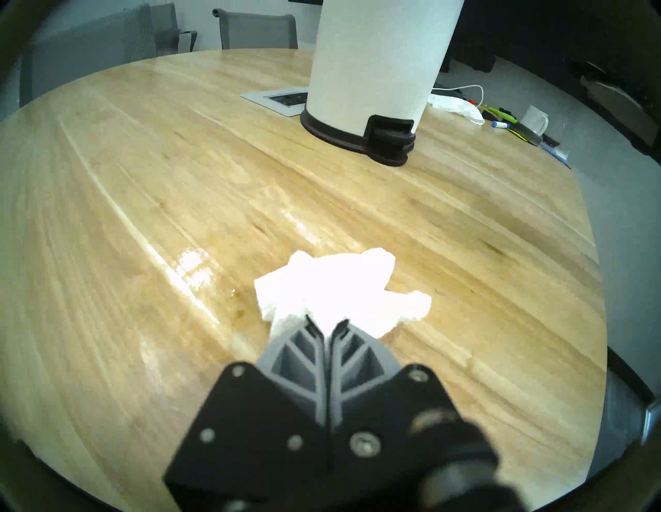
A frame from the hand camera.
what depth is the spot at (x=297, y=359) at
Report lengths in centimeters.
~8.7 cm
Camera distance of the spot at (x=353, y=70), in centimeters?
~27.0 cm
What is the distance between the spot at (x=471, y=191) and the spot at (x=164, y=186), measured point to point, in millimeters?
~356 mm
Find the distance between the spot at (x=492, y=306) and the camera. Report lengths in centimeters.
~18.9 cm
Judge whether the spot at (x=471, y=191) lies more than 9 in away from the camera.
yes
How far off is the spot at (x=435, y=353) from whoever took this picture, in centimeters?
~15.3 cm
